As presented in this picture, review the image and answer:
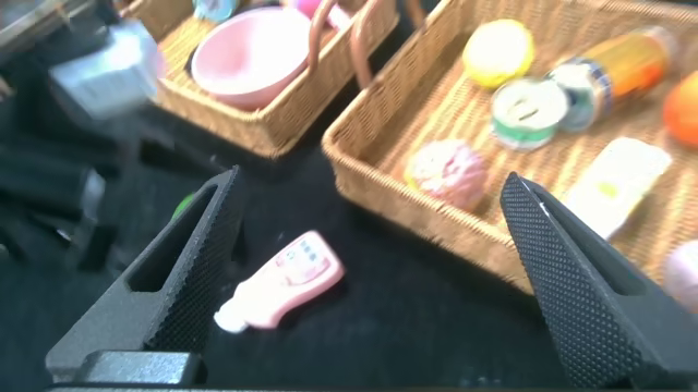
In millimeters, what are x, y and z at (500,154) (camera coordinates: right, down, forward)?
(157, -46, 360)

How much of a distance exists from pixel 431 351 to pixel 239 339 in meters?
0.166

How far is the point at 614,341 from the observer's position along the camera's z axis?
7.2 centimetres

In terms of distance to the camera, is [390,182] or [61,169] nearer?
[61,169]

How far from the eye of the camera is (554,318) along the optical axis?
0.305ft

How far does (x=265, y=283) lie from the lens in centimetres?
31.0

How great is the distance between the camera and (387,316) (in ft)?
0.983

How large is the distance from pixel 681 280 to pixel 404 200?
19.9 centimetres

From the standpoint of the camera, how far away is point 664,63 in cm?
32.2

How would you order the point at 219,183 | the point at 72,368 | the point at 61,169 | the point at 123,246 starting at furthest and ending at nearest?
the point at 123,246 > the point at 61,169 > the point at 219,183 > the point at 72,368

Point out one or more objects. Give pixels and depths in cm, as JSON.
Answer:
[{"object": "bottle", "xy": [281, 280], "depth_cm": 30.9}]

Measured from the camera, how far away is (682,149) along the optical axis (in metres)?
0.325

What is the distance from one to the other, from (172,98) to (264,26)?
0.153m

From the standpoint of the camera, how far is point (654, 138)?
33.6cm

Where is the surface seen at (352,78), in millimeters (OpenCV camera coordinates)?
(9, -162, 474)

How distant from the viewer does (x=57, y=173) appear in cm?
19.0

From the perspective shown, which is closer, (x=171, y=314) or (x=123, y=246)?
(x=171, y=314)

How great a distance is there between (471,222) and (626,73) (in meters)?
0.212
